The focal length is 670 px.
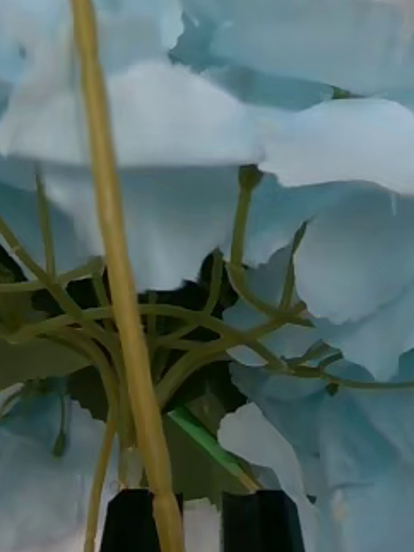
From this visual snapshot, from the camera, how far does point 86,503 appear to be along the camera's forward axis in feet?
0.877

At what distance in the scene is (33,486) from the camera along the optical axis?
0.850 ft

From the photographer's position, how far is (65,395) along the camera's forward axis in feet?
0.878

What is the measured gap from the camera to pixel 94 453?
26.8 centimetres

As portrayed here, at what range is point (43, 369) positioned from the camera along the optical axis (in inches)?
8.46
